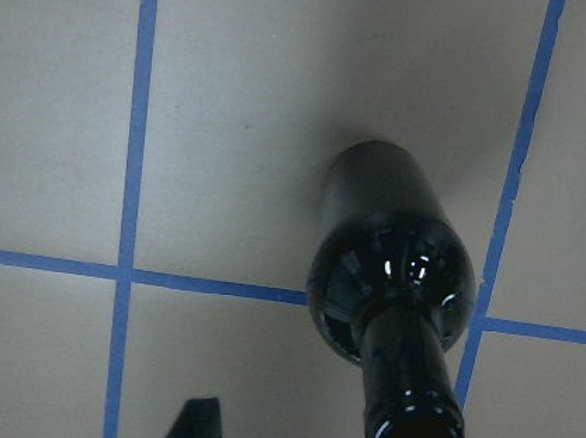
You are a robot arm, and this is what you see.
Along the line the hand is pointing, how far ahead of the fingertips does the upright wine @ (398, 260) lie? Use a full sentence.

Along where the gripper points, the separation between its tips and the upright wine @ (398, 260) is 9.8 cm.

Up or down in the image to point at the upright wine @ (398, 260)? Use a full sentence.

For the fingers to point right at the upright wine @ (398, 260), the wrist-cam view says move up.

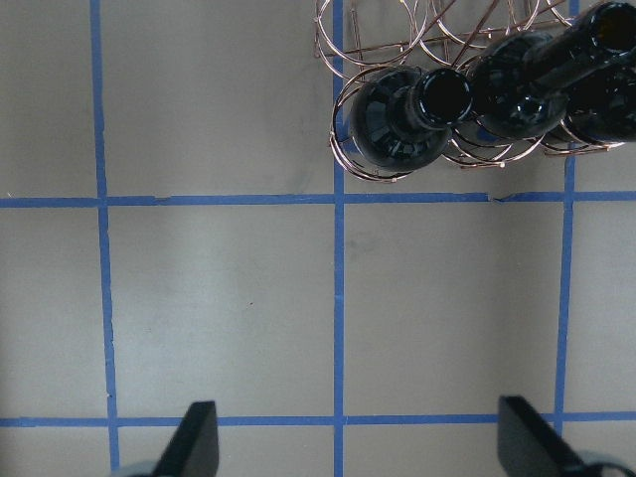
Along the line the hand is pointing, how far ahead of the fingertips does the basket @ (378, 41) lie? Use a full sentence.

Along where the gripper points, the separation between its tips and the basket @ (378, 41) is 32.2 cm.

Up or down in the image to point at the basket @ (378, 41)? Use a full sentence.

For the fingers to point right at the basket @ (378, 41), the wrist-cam view says move up.

